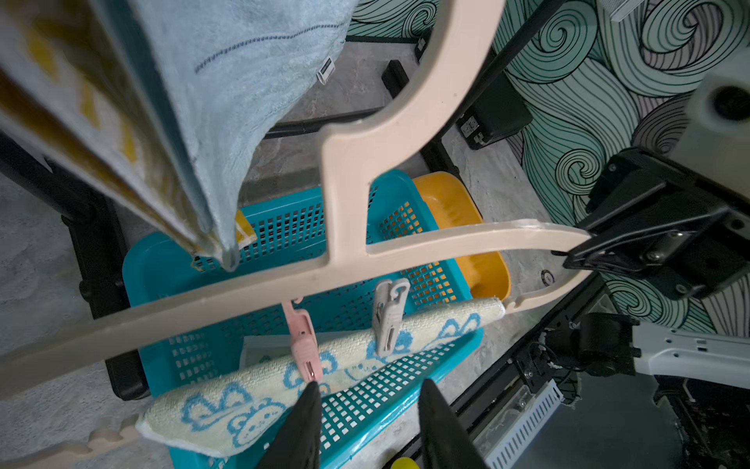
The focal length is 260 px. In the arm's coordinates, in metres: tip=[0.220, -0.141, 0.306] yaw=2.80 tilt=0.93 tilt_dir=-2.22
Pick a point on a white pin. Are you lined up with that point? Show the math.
White pin: at (387, 317)
Going straight down, the gripper lands at: (287, 366)
Offset right in the picture ≈ 0.036 m
Offset up in the picture ≈ 0.033 m
Picture right, in the arm's axes = (cos(yaw), sin(yaw)) = (cos(2.80), sin(2.80)) = (-0.942, 0.335)
Picture up, in the arm's axes = (-sin(yaw), cos(yaw)) = (-0.335, -0.942)
Move = offset right × picture right + offset up × picture up = 0.036 × (-0.942, 0.335) + 0.033 × (-0.335, -0.942) = (-0.045, -0.019) m
Target = tip + move = (0.220, -0.141) + (-0.045, -0.019) = (0.175, -0.160) m
Length of the move = √((-0.045)² + (-0.019)²) = 0.049 m
Lined up (within 0.02 m)? 0.049 ≥ 0.02, so no
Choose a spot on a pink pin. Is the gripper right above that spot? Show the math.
Pink pin: at (302, 341)
Going straight down, the gripper lands at: (287, 366)
Offset right in the picture ≈ -0.015 m (measured in the arm's xy plane; from this camera angle, the point appears right of the landing spot)
Offset up in the picture ≈ 0.018 m
Picture right, in the arm's axes = (cos(yaw), sin(yaw)) = (cos(2.80), sin(2.80)) = (-0.942, 0.335)
Picture up, in the arm's axes = (-sin(yaw), cos(yaw)) = (-0.335, -0.942)
Move = offset right × picture right + offset up × picture up = -0.015 × (-0.942, 0.335) + 0.018 × (-0.335, -0.942) = (0.008, -0.022) m
Target = tip + move = (0.220, -0.141) + (0.008, -0.022) = (0.228, -0.163) m
Length of the move = √(0.008² + (-0.022)²) = 0.023 m
Lined up (within 0.02 m)? 0.023 ≥ 0.02, so no
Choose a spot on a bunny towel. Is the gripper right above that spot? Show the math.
Bunny towel: at (227, 406)
Going straight down, the gripper lands at: (287, 366)
Offset right in the picture ≈ -0.053 m
Offset up in the picture ≈ -0.017 m
Picture right, in the arm's axes = (cos(yaw), sin(yaw)) = (cos(2.80), sin(2.80)) = (-0.942, 0.335)
Picture up, in the arm's axes = (-sin(yaw), cos(yaw)) = (-0.335, -0.942)
Move = offset right × picture right + offset up × picture up = -0.053 × (-0.942, 0.335) + (-0.017) × (-0.335, -0.942) = (0.056, -0.002) m
Target = tip + move = (0.220, -0.141) + (0.056, -0.002) = (0.276, -0.143) m
Length of the move = √(0.056² + (-0.002)²) = 0.056 m
Lined up (within 0.02 m)? 0.056 ≥ 0.02, so no
